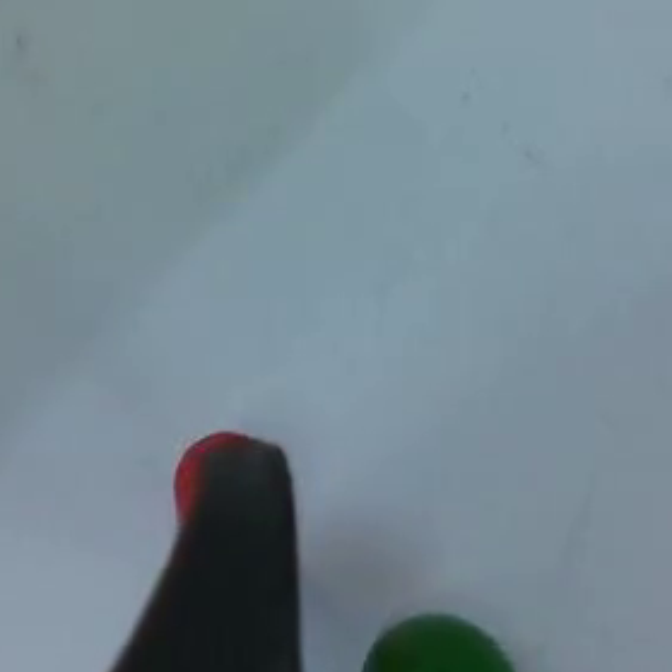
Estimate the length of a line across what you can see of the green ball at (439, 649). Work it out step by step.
Actual span: about 3.4 cm
Opposite edges: (372, 649), (499, 649)
Apparent span = 499 - 372 = 127 px
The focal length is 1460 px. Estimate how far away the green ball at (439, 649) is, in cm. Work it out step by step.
Depth = focal length * actual span / apparent span = 1460 * 3.4 / 127 = 39.1 cm
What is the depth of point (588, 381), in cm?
47.1
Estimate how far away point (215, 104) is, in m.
0.529
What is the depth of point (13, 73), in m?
0.538
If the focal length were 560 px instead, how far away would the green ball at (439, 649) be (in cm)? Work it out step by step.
Depth = focal length * actual span / apparent span = 560 * 3.4 / 127 = 15.0 cm
